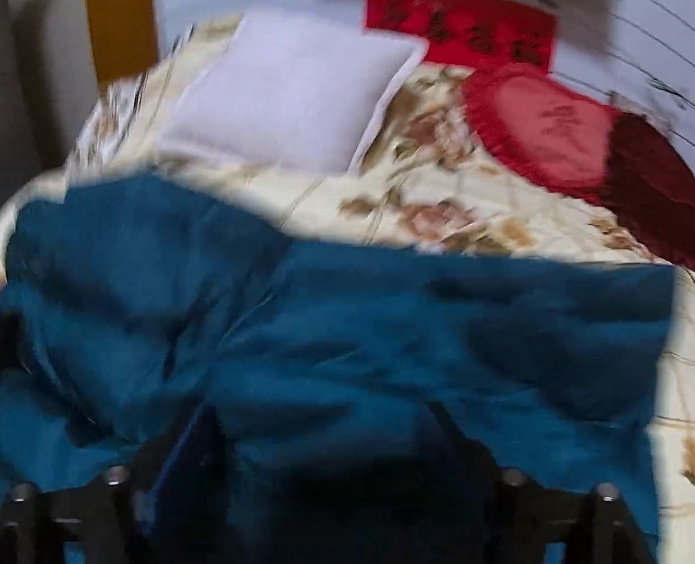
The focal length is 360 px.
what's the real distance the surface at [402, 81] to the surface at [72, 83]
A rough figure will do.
~132 centimeters.

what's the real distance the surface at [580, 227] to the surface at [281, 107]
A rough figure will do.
~58 centimeters.

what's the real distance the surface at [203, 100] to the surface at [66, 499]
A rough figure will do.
~65 centimeters.

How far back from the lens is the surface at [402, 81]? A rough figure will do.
~58 centimeters.

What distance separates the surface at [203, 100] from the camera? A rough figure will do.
~54 centimeters.

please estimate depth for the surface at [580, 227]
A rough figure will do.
~55 centimeters.

